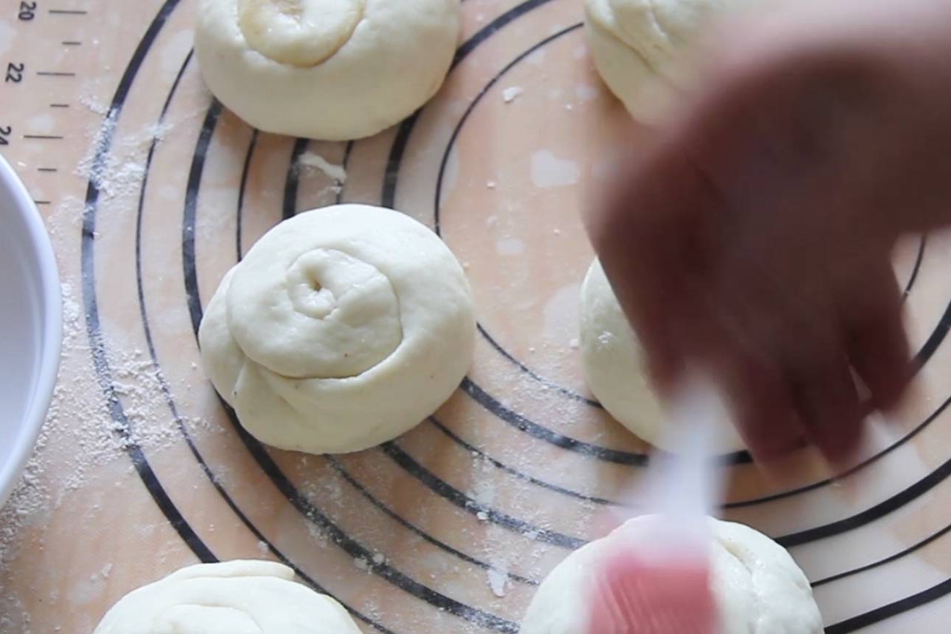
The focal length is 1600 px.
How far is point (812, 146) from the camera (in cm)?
37.3
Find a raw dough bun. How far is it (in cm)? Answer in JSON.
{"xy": [339, 329], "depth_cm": 47.1}
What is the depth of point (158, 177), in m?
0.529
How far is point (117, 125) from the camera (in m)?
0.534
